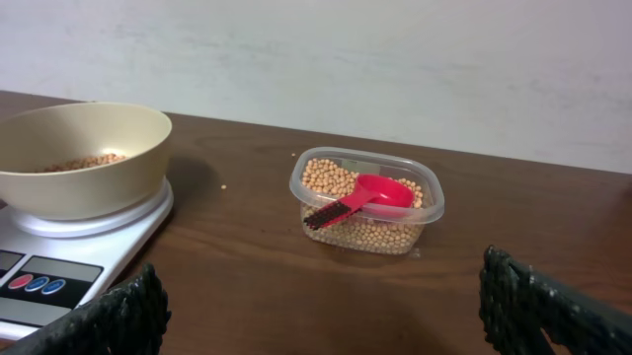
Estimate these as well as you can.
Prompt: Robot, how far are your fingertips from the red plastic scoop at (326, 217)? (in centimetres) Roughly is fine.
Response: 17 centimetres.

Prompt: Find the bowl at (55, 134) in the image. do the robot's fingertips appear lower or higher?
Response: Lower.

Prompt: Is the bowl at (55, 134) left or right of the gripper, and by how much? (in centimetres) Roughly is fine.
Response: Left: 29 centimetres.

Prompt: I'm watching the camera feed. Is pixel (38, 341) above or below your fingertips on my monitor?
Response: Below.

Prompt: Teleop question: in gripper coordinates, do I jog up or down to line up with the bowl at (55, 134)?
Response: Down.

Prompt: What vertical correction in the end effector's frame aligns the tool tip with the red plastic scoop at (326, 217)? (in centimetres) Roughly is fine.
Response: Down: 7 centimetres.

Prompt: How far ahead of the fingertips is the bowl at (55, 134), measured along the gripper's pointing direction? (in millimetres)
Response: 268 millimetres.

